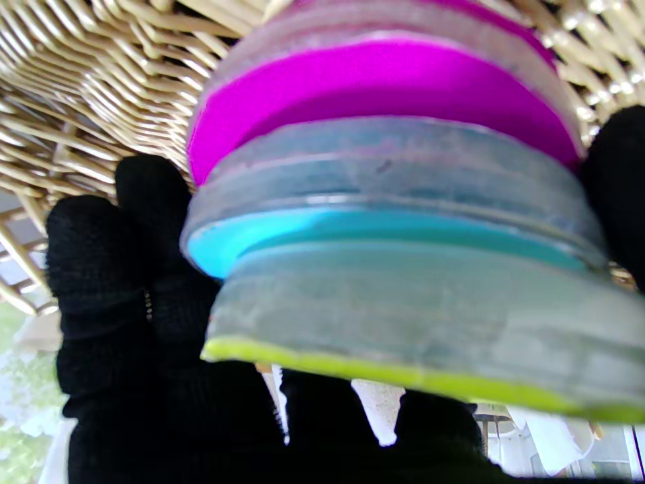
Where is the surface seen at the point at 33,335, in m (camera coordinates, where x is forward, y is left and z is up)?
(0.293, 0.242, -0.078)

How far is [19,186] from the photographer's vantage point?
10.9cm

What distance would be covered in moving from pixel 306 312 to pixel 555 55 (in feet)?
0.30

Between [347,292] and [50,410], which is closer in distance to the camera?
[347,292]

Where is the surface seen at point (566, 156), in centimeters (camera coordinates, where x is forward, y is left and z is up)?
(6.3, -4.0, 1.4)

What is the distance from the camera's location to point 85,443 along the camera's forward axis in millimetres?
78

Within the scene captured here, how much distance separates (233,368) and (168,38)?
0.08 m

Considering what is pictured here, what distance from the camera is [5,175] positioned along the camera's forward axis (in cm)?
10.8

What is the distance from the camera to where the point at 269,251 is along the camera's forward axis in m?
0.06

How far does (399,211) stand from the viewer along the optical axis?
0.05 m

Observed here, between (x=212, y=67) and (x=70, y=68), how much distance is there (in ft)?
0.13

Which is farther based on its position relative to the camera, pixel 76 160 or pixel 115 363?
pixel 76 160

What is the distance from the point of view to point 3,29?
0.09 meters

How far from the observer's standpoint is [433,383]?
1.86 inches

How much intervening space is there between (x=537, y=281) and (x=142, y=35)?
10.0cm

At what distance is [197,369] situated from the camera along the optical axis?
86 mm

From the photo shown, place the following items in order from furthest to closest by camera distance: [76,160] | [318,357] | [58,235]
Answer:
[76,160], [58,235], [318,357]
